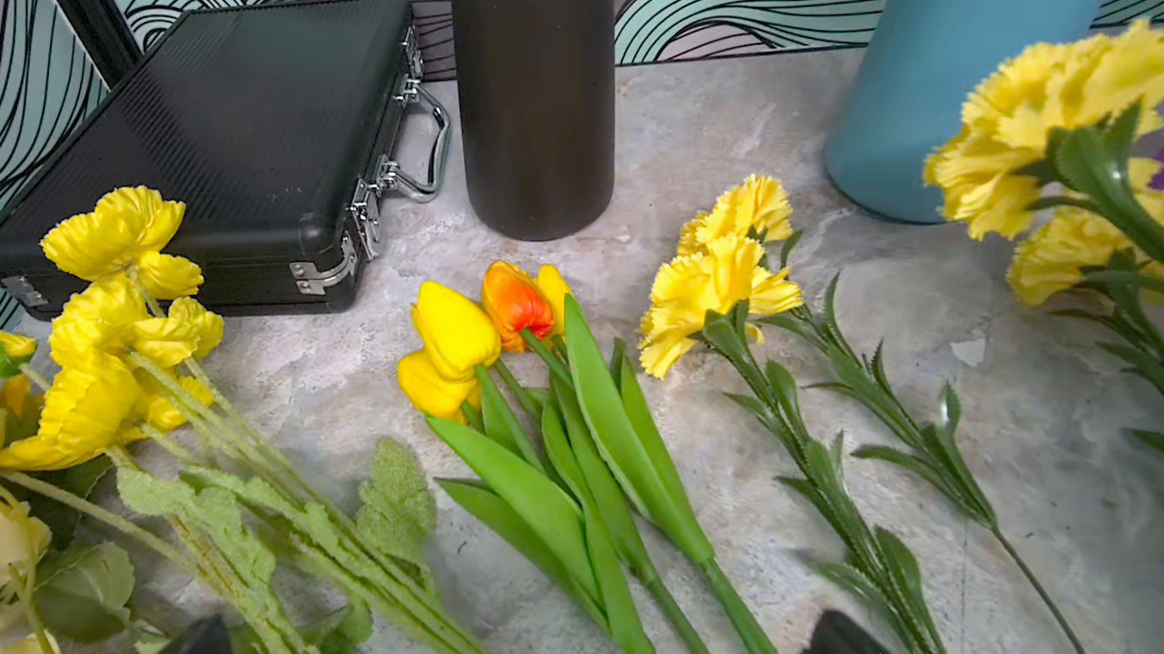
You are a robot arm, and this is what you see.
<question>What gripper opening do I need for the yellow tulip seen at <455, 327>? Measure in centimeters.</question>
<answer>~3.0 cm</answer>
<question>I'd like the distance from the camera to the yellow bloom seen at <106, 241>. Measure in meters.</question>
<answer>~0.280 m</answer>
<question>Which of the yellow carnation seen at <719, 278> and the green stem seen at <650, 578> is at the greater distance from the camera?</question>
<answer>the yellow carnation</answer>
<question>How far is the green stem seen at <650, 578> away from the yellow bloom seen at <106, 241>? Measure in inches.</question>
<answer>~11.4 in</answer>
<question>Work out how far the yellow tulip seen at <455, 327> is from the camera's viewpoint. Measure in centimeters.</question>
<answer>~25.8 cm</answer>
